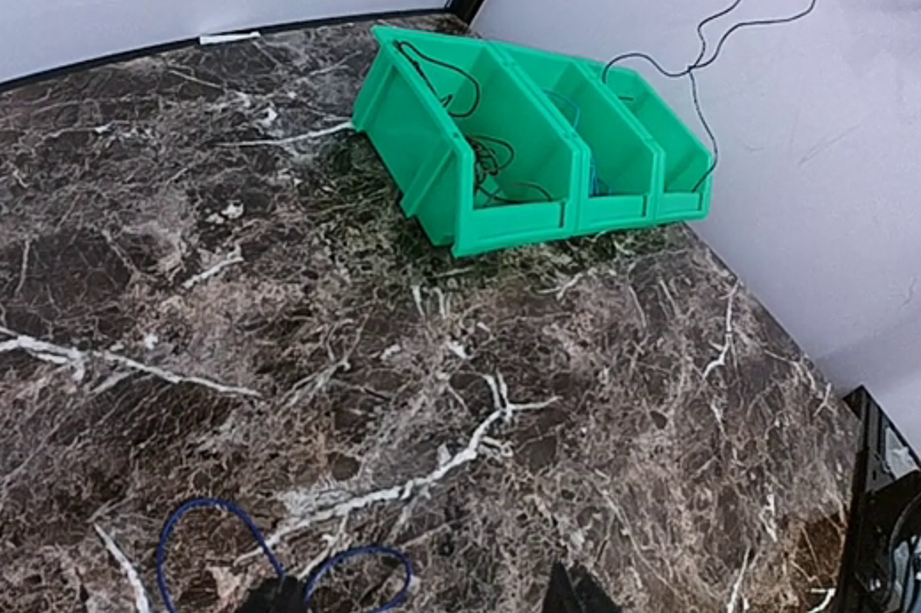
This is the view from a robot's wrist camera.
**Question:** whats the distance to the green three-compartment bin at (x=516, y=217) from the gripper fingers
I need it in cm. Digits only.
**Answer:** 34.2

